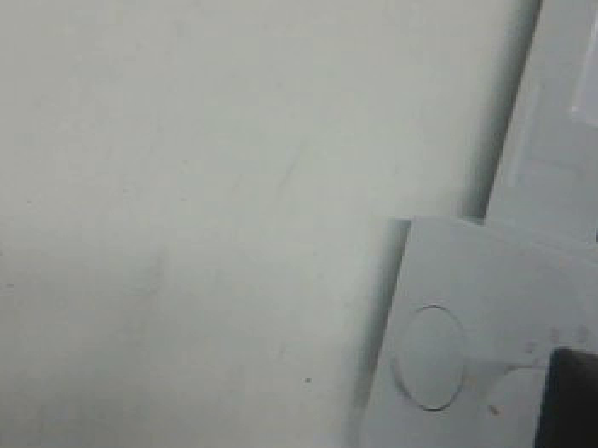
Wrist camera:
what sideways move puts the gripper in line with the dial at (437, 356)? 6.5 cm to the right, roughly.
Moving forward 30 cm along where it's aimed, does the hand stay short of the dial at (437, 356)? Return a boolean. False
